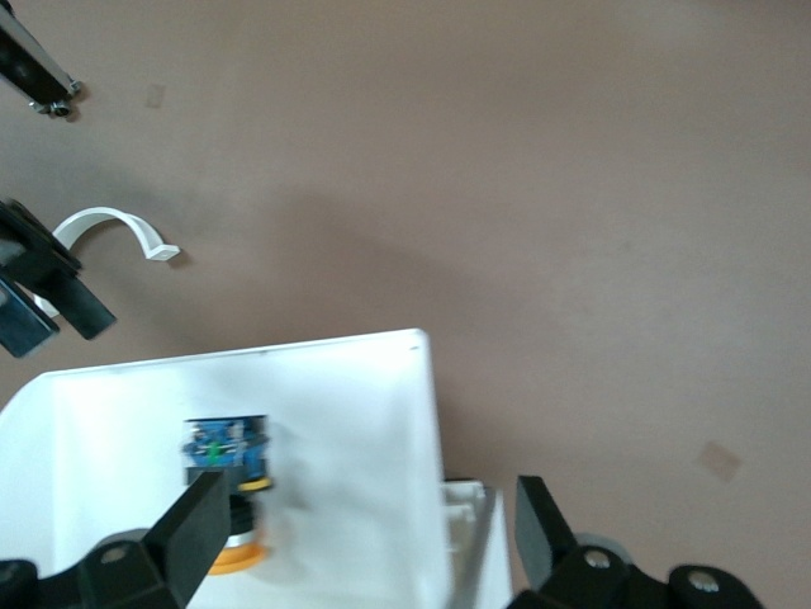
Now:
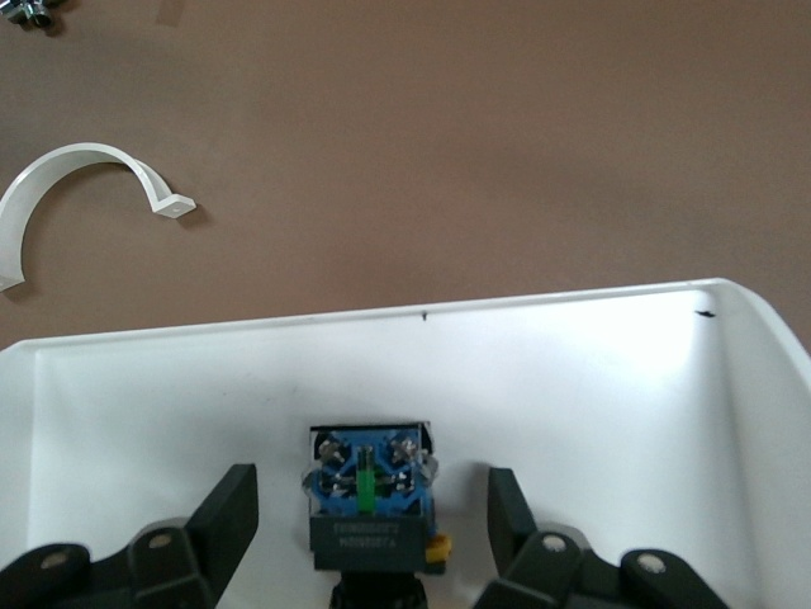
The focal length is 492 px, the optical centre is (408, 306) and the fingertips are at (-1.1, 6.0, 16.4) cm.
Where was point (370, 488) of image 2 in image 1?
[214, 452]
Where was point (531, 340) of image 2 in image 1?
[323, 370]
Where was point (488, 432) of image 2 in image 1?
[298, 419]
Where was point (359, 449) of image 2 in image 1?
[211, 431]
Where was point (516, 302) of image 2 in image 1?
[312, 344]
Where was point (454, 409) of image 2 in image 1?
[281, 406]
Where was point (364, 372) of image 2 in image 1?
[235, 389]
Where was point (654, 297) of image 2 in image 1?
[387, 339]
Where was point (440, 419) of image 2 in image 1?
[274, 412]
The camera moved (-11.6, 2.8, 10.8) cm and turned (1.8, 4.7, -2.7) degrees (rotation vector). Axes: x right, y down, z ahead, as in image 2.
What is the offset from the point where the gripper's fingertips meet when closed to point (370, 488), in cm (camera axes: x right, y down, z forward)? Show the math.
Match in image 1: (214, 452)
Lens distortion: small
Corrected for the turn = (214, 452) rotated by (-1.8, -4.7, 2.7) degrees = (156, 464)
Disparity in x = 156 - 370 = -214 px
Pixels from centre = 156 - 408 = -252 px
Depth = (focal length * move right - pixels from centre * move ahead) / disparity = (492 * (-11.6) - (-252) * 10.8) / (-214) = (-5707.2 - (-2721.6)) / (-214) = -2985.6 / (-214) = 14.0 cm
Right of the camera = (x - centre x) * depth / focal length = (370 - 408) * 14.0 / 492 = -1.1 cm
Down from the camera = (y - centre y) * depth / focal length = (488 - 306) * 14.0 / 492 = 5.2 cm
Offset = (right, down, depth) - fingertips = (-1.1, 5.2, 14.0) - (-1.1, 6.0, 16.4) = (0.0, -0.8, -2.4) cm
Is that point where the fingertips would close? maybe
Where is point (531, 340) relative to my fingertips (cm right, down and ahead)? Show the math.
Match in image 1: (323, 370)
Lens distortion: small
Corrected for the turn = (323, 370) rotated by (-1.8, -4.7, 2.7) degrees = (277, 382)
Disparity in x = 277 - 531 = -254 px
Pixels from centre = 277 - 408 = -131 px
Depth = (focal length * move right - pixels from centre * move ahead) / disparity = (492 * (-11.6) - (-131) * 10.8) / (-254) = (-5707.2 - (-1414.8)) / (-254) = -4292.4 / (-254) = 16.9 cm
Right of the camera = (x - centre x) * depth / focal length = (531 - 408) * 16.9 / 492 = 4.2 cm
Down from the camera = (y - centre y) * depth / focal length = (340 - 306) * 16.9 / 492 = 1.2 cm
Offset = (right, down, depth) - fingertips = (4.2, 1.2, 16.9) - (-1.1, 6.0, 16.4) = (5.3, -4.8, 0.5) cm
Is that point where the fingertips would close? no
